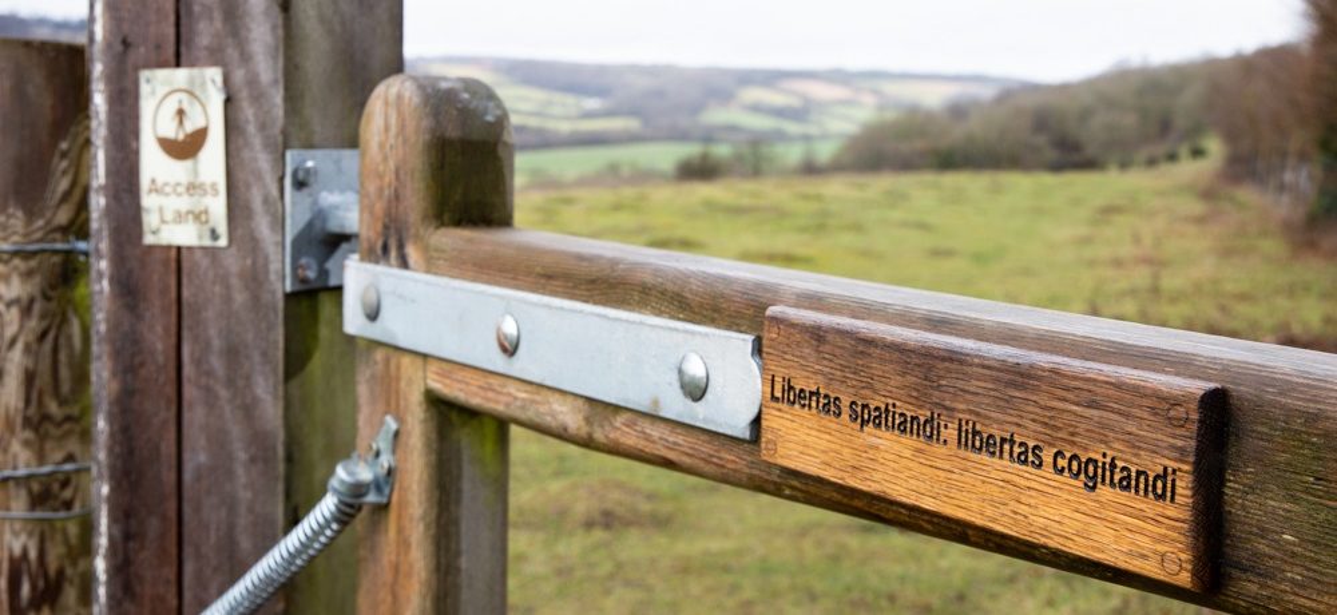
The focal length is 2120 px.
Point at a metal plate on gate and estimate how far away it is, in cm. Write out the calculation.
Position in the image: (560, 346)
Edge pixels: (344, 294), (757, 391)
Span in the image = √((757 − 344)² + (391 − 294)²) = 424 px
True span ≈ 23.8 cm
Depth = focal length × true span ÷ span in the image = 2120 × 23.8 ÷ 424 = 119.0 cm
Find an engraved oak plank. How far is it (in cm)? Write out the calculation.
Position in the image: (1002, 440)
Edge pixels: (765, 372), (1214, 496)
Span in the image = √((1214 − 765)² + (496 − 372)²) = 466 px
True span ≈ 21.4 cm
Depth = focal length × true span ÷ span in the image = 2120 × 21.4 ÷ 466 = 97.4 cm
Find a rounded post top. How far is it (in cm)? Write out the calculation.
Position in the image: (431, 165)
Edge pixels: (385, 264), (471, 79)
Span in the image = √((471 − 385)² + (264 − 79)²) = 204 px
True span ≈ 12.6 cm
Depth = focal length × true span ÷ span in the image = 2120 × 12.6 ÷ 204 = 130.9 cm
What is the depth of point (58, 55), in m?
1.65
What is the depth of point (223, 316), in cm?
144.7
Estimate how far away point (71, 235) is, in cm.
169.5
